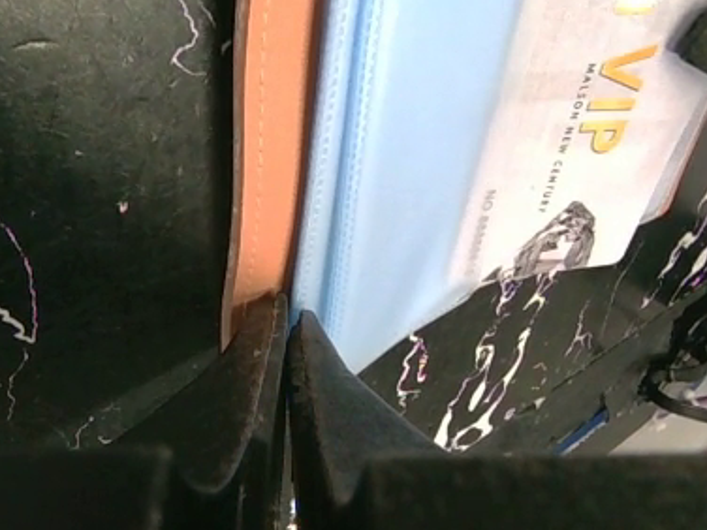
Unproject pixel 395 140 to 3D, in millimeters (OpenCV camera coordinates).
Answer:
(7, -22, 131)

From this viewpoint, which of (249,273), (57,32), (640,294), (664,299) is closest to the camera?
(57,32)

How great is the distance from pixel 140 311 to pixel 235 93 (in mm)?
43

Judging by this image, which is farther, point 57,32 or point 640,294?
point 640,294

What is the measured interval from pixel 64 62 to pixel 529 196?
11.8 cm

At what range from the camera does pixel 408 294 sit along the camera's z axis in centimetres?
17.1

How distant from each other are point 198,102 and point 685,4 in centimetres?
11.1

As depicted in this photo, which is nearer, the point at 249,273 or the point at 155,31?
the point at 155,31

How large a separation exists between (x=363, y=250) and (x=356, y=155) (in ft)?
0.082

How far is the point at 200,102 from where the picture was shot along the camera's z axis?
110 millimetres

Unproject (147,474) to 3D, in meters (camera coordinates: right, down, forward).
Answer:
(-0.010, 0.010, 0.036)

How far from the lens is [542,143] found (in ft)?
0.549

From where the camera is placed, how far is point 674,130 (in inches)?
7.58

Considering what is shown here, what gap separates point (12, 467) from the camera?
33 mm

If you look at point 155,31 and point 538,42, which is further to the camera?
point 538,42

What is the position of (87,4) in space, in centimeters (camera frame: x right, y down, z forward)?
(-3.4, -3.3, 9.0)

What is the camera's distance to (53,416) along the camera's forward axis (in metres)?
0.129

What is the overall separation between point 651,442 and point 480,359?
36.0cm

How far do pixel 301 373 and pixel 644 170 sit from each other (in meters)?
0.130

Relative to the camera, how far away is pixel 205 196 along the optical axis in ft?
0.402

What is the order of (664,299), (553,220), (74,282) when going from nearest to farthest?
(74,282)
(553,220)
(664,299)

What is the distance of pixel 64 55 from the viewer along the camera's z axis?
0.300 ft

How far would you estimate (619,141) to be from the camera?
0.600 ft
